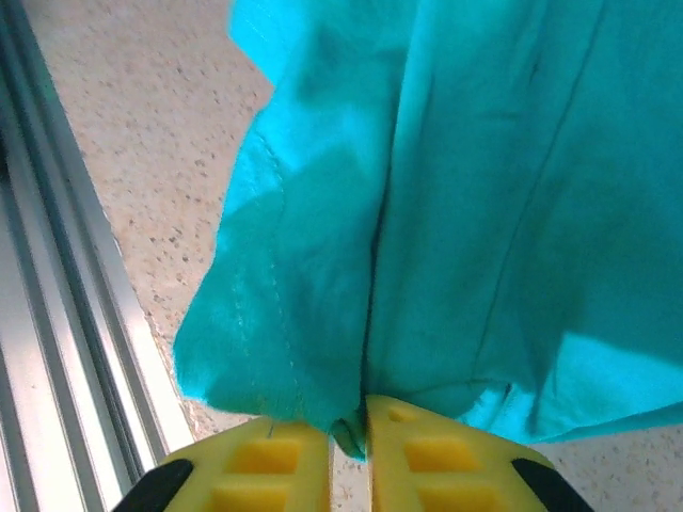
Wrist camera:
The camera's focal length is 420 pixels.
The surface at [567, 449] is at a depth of 207 millimeters.
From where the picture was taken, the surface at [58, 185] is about 280 millimeters away.
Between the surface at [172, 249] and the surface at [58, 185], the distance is 101 millimeters.
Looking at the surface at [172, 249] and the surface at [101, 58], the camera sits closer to the surface at [172, 249].
